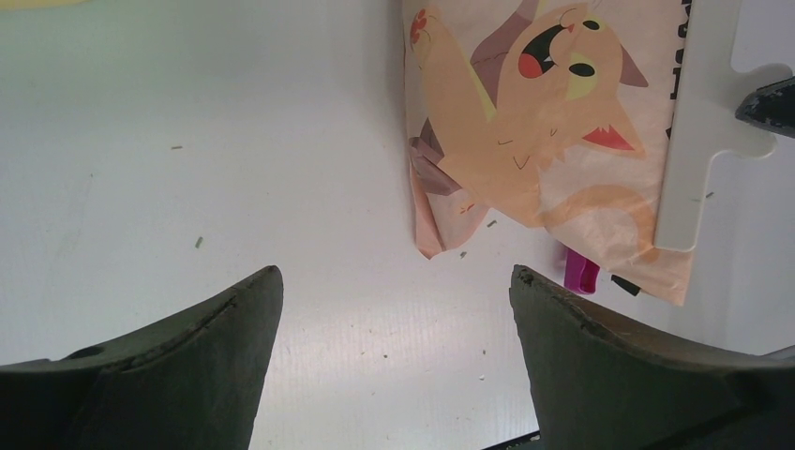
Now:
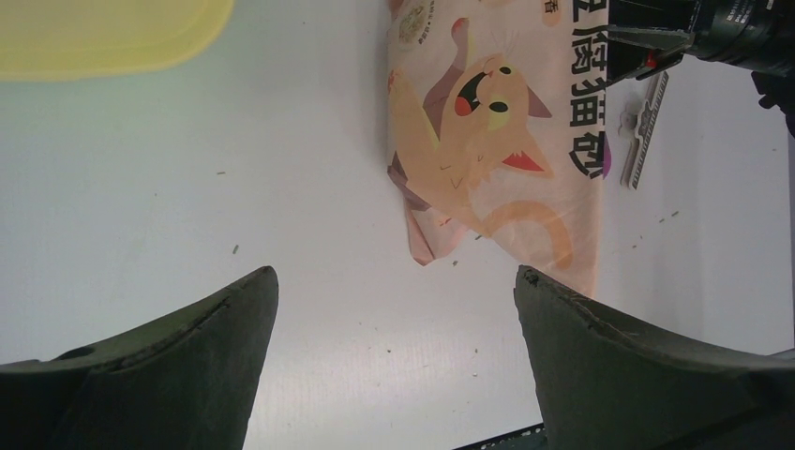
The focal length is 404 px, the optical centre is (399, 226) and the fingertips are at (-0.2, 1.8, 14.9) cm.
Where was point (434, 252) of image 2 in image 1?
[445, 243]
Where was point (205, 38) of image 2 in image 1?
out of view
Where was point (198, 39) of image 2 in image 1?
out of view
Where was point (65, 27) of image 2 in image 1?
out of view
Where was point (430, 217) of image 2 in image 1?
[451, 203]
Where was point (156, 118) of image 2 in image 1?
[84, 73]
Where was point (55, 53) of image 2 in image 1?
out of view
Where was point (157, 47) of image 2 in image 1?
out of view
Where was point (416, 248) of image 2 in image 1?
[423, 239]
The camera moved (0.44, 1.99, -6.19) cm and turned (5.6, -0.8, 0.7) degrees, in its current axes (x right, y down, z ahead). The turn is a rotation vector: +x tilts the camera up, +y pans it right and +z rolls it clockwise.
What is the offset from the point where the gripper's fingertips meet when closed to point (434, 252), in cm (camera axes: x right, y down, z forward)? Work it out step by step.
Same point in image 1: (445, 243)
Lens distortion: small
Corrected for the turn = (445, 243) rotated by (-5.6, 0.8, -0.7) degrees = (452, 282)
Shift in y = 282 − 252 = 30 px
Pixels from centre = 282 − 226 = 56 px
Depth = (focal length × move down − pixels from centre × move ahead) / shift = (404 × 1.99 − 56 × (-6.19)) / 30 = (803.96 − (-346.64)) / 30 = 1150.6 / 30 = 38.4 cm
Right of the camera = (x − centre x) × depth / focal length = (434 − 399) × 38.4 / 404 = 3.3 cm
Down from the camera = (y − centre y) × depth / focal length = (252 − 226) × 38.4 / 404 = 2.5 cm
From the fingertips = (right, down, depth) − fingertips = (3.3, 2.5, 38.4) − (-0.2, 1.8, 14.9) = (3.5, 0.7, 23.5) cm
Is that point where the fingertips would close? no
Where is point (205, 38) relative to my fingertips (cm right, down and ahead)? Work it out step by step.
Same point in image 1: out of view, so can't triangulate
Estimated depth ≈ 24.7 cm
Right of the camera ≈ -12.0 cm
Down from the camera ≈ -11.6 cm
From the fingertips = (right, down, depth) − fingertips = (-12.0, -11.6, 24.7) − (-0.2, 1.8, 14.9) = (-11.8, -13.4, 9.8) cm
Is that point where the fingertips would close? no
